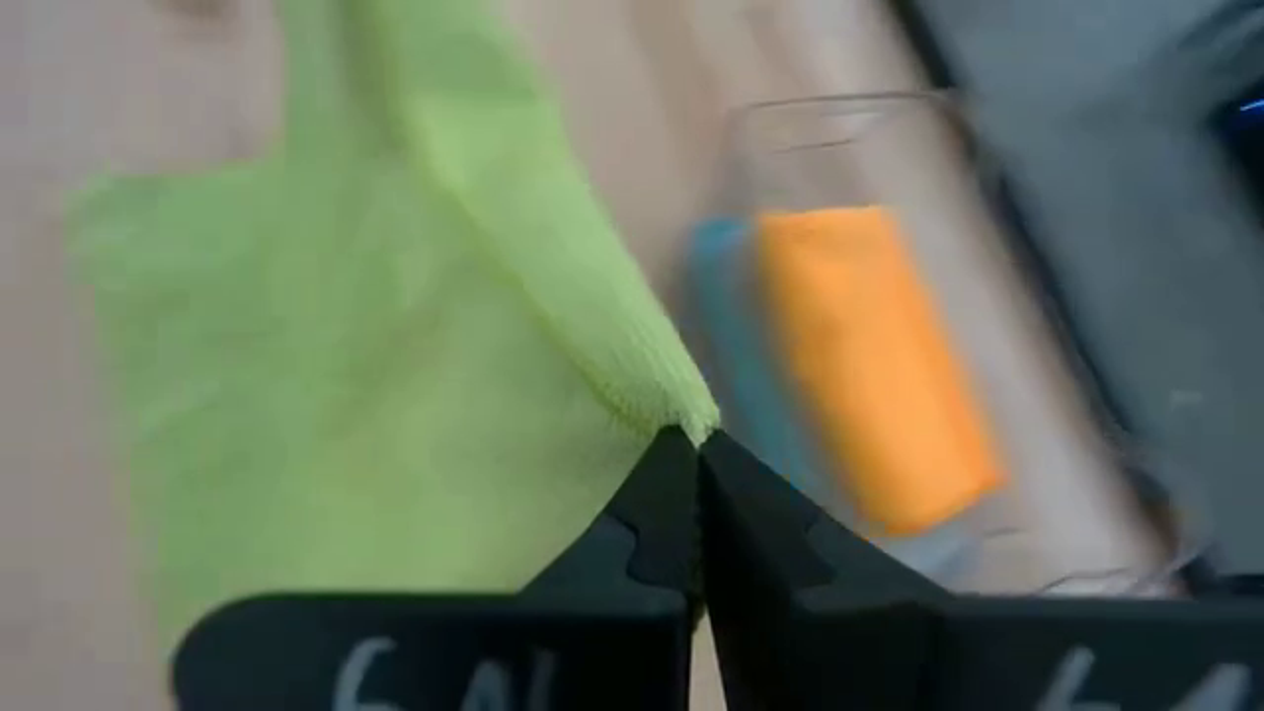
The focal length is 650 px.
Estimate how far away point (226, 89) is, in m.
0.337
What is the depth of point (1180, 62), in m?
2.428
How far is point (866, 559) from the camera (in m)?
0.065
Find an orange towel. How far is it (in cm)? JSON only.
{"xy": [875, 368], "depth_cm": 29.4}
